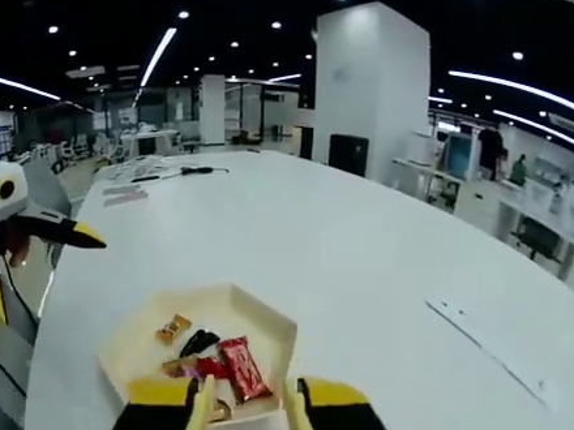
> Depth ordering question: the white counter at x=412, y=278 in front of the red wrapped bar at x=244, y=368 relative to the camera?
no
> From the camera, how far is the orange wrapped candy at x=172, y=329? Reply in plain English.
The orange wrapped candy at x=172, y=329 appears at a camera distance of 0.28 meters.
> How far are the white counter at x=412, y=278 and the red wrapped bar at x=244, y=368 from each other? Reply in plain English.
distance from the white counter at x=412, y=278 to the red wrapped bar at x=244, y=368 is roughly 0.37 meters
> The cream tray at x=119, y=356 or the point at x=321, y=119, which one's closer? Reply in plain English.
Looking at the point at x=321, y=119 and the cream tray at x=119, y=356, the camera sits closer to the cream tray at x=119, y=356.
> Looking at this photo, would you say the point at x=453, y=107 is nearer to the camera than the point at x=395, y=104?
no
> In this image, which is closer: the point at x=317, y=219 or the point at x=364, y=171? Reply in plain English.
Looking at the point at x=317, y=219 and the point at x=364, y=171, what sits nearer the lens is the point at x=317, y=219.
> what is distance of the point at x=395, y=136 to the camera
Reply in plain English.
The depth at the point at x=395, y=136 is 2.85 meters.
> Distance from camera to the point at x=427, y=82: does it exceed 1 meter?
yes
